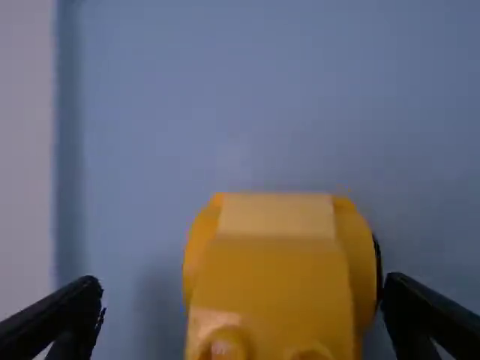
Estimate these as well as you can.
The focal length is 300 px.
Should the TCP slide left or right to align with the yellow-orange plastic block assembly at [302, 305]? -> right
